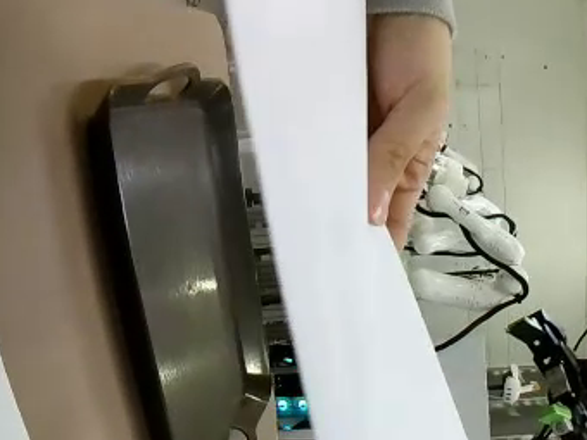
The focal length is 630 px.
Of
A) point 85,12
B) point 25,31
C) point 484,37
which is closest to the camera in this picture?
point 25,31

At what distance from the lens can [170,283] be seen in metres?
0.564

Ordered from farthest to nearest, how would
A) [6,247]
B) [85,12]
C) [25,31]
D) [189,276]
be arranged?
[189,276] → [85,12] → [25,31] → [6,247]

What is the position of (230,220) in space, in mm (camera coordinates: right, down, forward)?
(-72, -1, 704)

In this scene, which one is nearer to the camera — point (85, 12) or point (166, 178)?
point (85, 12)

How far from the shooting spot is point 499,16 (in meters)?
4.949

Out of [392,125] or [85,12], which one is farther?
[85,12]

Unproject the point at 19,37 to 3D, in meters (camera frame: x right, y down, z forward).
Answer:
(-0.178, -0.120, 0.367)

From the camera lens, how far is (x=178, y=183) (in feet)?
1.981

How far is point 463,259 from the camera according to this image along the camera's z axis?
7.965 feet

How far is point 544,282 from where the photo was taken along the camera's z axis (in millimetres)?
5062

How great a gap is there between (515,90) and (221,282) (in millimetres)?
4861

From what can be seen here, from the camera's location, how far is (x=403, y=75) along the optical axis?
0.270m

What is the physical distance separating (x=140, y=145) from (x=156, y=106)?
0.178 ft

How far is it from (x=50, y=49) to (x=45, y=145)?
6.9 centimetres

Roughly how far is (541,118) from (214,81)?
486.4 cm

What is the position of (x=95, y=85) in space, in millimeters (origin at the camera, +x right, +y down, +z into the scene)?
(-155, -106, 465)

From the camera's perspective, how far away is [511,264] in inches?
84.96

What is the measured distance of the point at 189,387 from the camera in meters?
0.577

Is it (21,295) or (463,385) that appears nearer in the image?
(21,295)

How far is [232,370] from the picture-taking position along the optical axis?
2.282 ft

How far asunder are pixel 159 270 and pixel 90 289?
0.107m

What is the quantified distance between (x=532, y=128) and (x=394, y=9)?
5.153 meters
